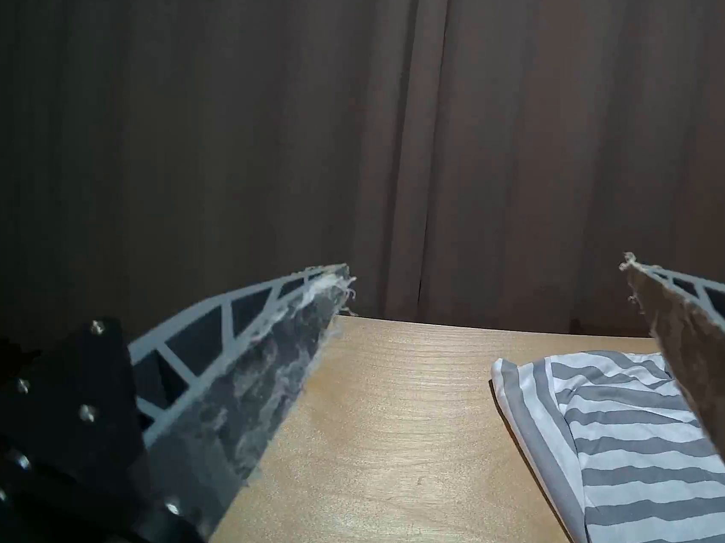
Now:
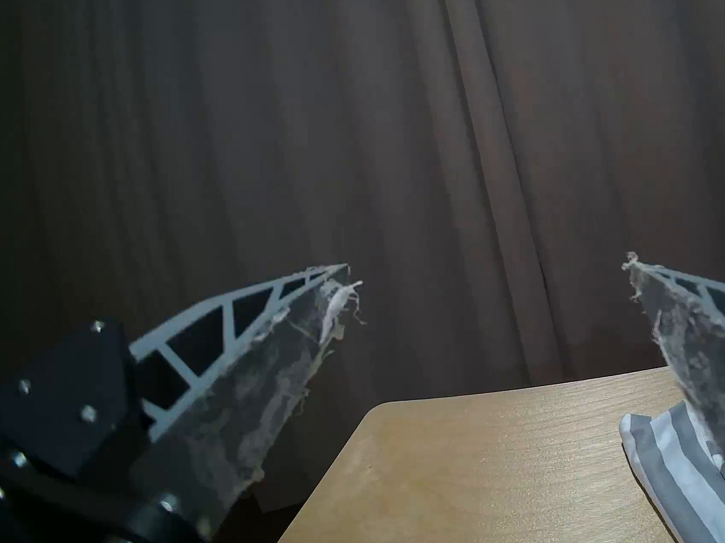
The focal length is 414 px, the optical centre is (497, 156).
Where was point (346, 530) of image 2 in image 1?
hidden
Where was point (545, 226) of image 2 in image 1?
[445, 190]
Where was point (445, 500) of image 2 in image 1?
[337, 398]
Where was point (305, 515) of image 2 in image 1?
hidden
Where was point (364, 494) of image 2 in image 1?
hidden
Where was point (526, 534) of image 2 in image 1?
[405, 436]
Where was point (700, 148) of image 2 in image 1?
[597, 167]
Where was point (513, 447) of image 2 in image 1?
[398, 366]
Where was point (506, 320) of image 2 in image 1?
[381, 265]
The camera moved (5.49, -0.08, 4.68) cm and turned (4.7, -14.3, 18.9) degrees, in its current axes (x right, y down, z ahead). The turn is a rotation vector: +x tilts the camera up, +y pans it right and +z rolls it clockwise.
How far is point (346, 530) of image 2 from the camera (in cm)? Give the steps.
Match in image 1: hidden, so can't triangulate
Estimated depth ≈ 22.6 cm
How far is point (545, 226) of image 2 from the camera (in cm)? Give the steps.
Match in image 1: (445, 190)
Lens distortion: small
Corrected for the turn = (445, 190) rotated by (-4.7, 14.3, -18.9) degrees = (567, 222)
Shift in x = 567 - 545 = 22 px
Pixels from centre = 567 - 497 = 70 px
Depth = (focal length * move right - pixels from centre * move ahead) / shift = (414 * 5.49 - 70 * 4.68) / 22 = (2272.86 - 327.6) / 22 = 1945.26 / 22 = 88.4 cm
